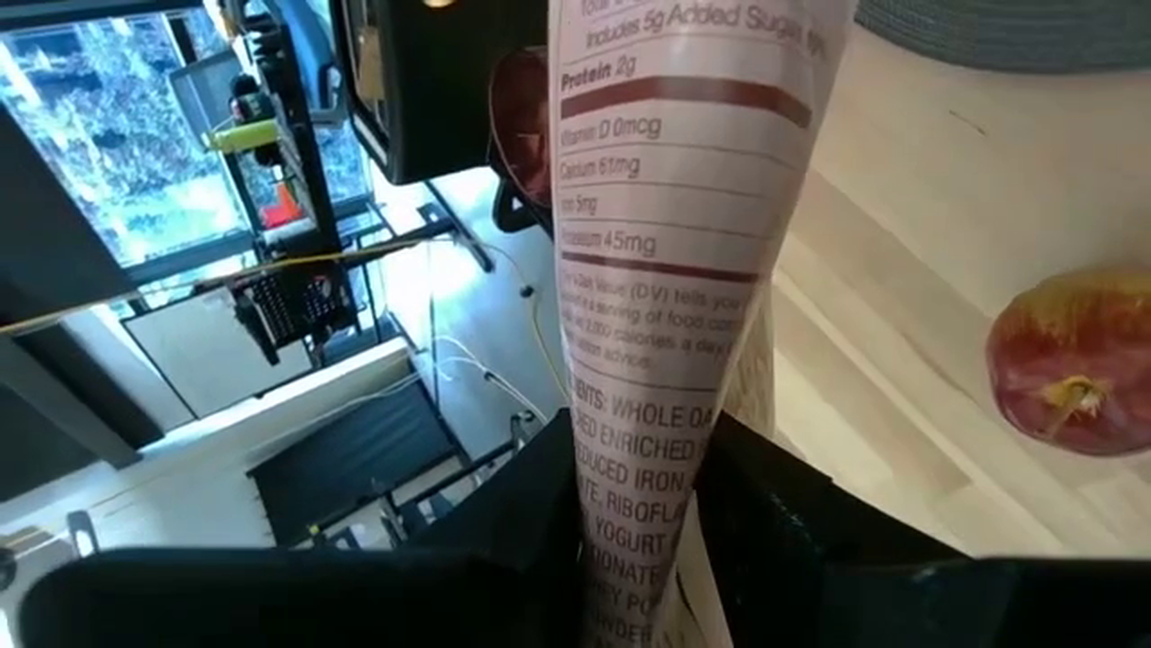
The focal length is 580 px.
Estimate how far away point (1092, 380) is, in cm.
22.6
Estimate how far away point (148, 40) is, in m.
2.866
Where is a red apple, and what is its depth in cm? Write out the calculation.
Position in the image: (1069, 342)
Opposite edges: (1068, 274), (1068, 449)
Apparent size = 449 - 274 = 175 px
Physical size ≈ 7.4 cm
Distance = focal length × physical size / apparent size = 580 × 7.4 / 175 = 24.5 cm
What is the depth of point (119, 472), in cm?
402.6
